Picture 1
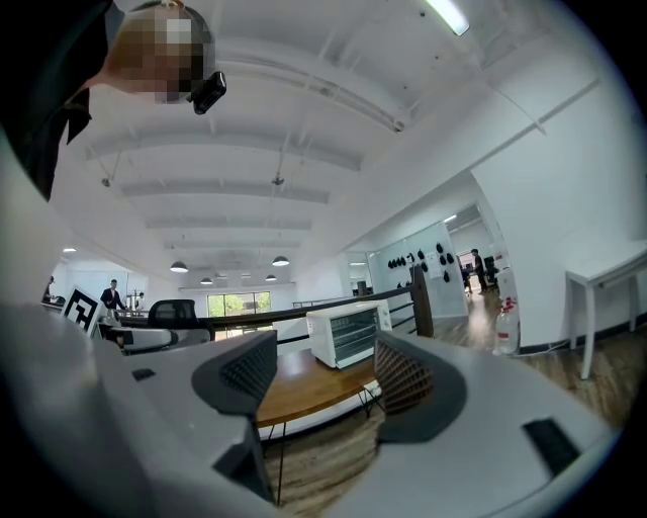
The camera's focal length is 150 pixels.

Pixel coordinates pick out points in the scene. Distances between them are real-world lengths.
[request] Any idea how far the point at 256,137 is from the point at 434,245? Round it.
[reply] 15 feet
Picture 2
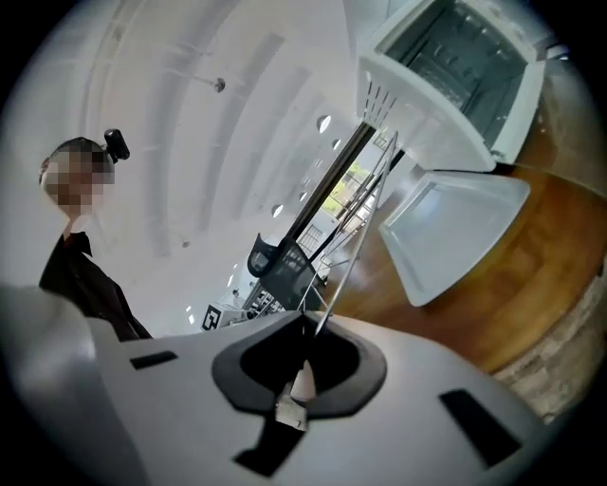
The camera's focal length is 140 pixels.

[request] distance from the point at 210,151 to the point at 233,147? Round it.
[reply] 2 feet
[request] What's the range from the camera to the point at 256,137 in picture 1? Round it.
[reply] 7 feet
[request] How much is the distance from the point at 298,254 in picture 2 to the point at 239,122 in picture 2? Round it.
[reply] 12 feet
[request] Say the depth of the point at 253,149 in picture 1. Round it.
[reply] 7 feet
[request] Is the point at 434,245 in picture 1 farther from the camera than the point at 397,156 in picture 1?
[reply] yes
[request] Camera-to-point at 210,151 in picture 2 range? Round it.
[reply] 8 feet
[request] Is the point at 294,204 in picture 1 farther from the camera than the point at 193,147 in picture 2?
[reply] yes
